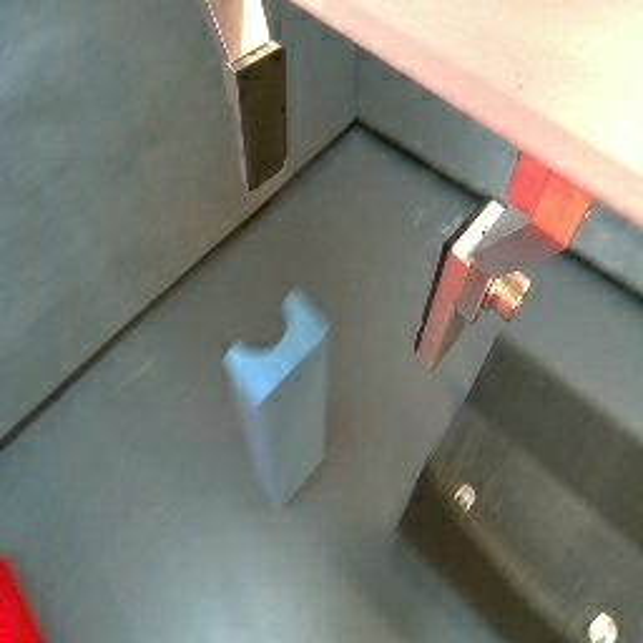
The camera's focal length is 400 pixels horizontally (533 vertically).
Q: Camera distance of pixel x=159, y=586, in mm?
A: 213 mm
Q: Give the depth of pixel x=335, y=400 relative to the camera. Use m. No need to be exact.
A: 0.26 m
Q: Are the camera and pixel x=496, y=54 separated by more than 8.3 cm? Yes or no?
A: No
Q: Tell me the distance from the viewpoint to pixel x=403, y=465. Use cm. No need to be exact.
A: 24 cm
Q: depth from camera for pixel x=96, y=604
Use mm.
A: 209 mm
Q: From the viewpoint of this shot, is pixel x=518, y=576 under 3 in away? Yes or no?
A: No
